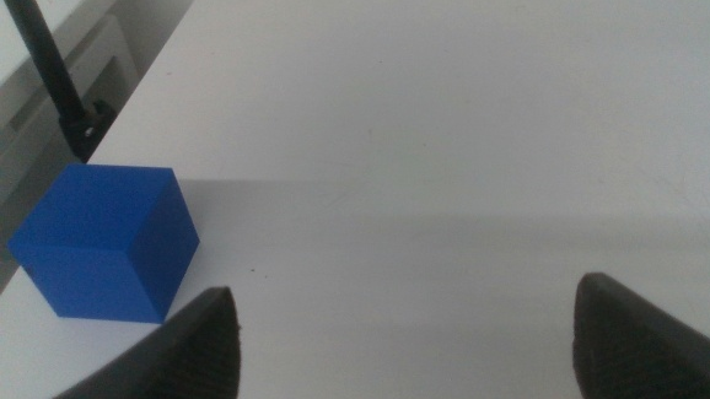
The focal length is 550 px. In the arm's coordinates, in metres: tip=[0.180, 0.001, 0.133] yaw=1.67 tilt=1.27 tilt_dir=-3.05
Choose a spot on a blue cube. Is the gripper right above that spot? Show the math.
Blue cube: at (105, 241)
Spot straight below the gripper: below the image
Offset right in the image ~ -0.114 m
Offset up in the image ~ 0.079 m
Image right, in the arm's axes = (cos(yaw), sin(yaw)) = (cos(1.67), sin(1.67)) = (-0.099, 0.995)
Image up, in the arm's axes = (-sin(yaw), cos(yaw)) = (-0.995, -0.099)
Move = offset right * image right + offset up * image up = -0.114 * (-0.099, 0.995) + 0.079 * (-0.995, -0.099) = (-0.067, -0.121) m
Goal = tip + move = (0.180, 0.001) + (-0.067, -0.121) = (0.113, -0.120) m
Distance to move = sqrt((-0.067)**2 + (-0.121)**2) = 0.138 m
Lined up (within 0.02 m)? 0.138 >= 0.02, so no
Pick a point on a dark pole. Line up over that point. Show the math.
Dark pole: at (86, 124)
Spot straight below the gripper: below the image
Offset right in the image ~ -0.233 m
Offset up in the image ~ 0.285 m
Image right, in the arm's axes = (cos(yaw), sin(yaw)) = (cos(1.67), sin(1.67)) = (-0.099, 0.995)
Image up, in the arm's axes = (-sin(yaw), cos(yaw)) = (-0.995, -0.099)
Move = offset right * image right + offset up * image up = -0.233 * (-0.099, 0.995) + 0.285 * (-0.995, -0.099) = (-0.261, -0.260) m
Goal = tip + move = (0.180, 0.001) + (-0.261, -0.260) = (-0.081, -0.259) m
Distance to move = sqrt((-0.261)**2 + (-0.260)**2) = 0.368 m
Lined up before the move (within 0.02 m)? 0.368 >= 0.02, so no
